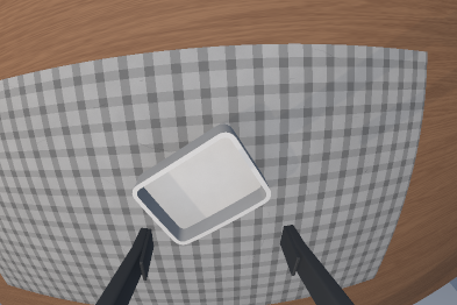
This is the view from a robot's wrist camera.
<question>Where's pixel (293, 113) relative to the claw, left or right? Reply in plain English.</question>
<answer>Measured against the claw, pixel (293, 113) lies right.</answer>
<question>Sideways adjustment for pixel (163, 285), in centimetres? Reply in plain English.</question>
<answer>Measured left/right from the fingertips, pixel (163, 285) sits 5.3 cm to the left.</answer>
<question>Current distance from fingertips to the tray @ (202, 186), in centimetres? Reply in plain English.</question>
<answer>The distance from the fingertips to the tray @ (202, 186) is 6.0 cm.</answer>
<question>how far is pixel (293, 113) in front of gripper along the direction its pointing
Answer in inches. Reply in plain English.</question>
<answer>The axial distance from the jaws to pixel (293, 113) is 2.5 in.</answer>
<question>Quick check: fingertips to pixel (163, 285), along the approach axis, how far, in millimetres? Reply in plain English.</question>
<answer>The gripper's remaining advance to be level with pixel (163, 285) is 61 mm.</answer>
